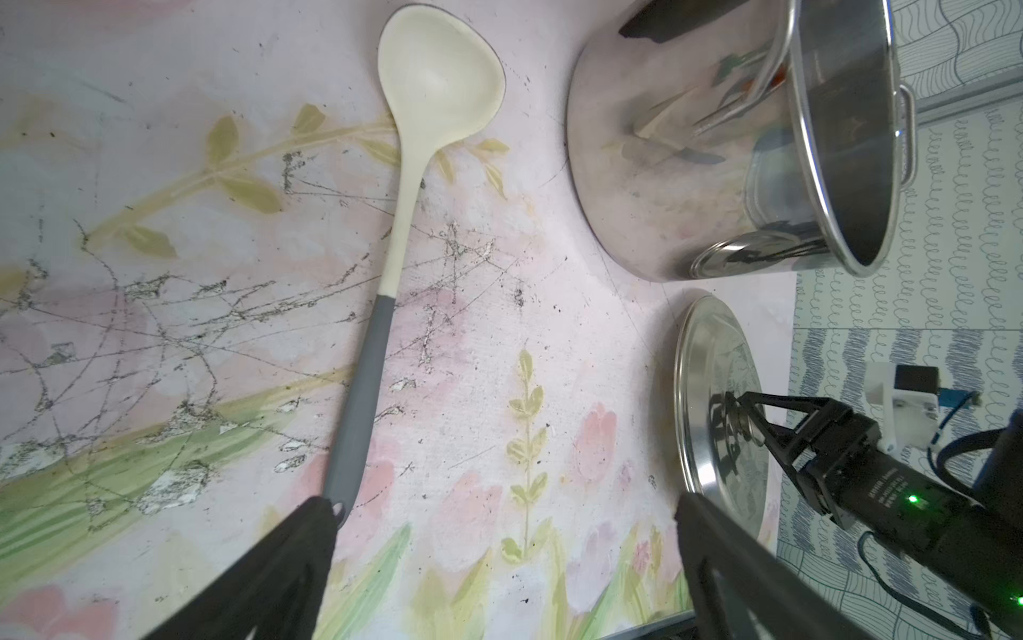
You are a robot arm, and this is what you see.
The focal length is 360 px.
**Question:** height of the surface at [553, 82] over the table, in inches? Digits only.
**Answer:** 0.0

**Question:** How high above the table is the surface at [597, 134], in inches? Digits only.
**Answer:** 1.7

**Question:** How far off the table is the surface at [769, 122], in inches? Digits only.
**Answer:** 6.2

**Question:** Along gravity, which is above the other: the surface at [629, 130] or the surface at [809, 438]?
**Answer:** surface at [809, 438]

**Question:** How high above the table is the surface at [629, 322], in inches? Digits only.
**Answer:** 0.0

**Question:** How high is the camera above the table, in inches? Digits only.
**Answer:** 9.3

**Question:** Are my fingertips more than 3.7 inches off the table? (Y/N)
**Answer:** Y.

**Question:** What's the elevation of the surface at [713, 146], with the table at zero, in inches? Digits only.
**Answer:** 5.0

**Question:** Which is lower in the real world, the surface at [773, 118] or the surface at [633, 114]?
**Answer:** surface at [633, 114]

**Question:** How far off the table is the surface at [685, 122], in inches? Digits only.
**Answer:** 4.5

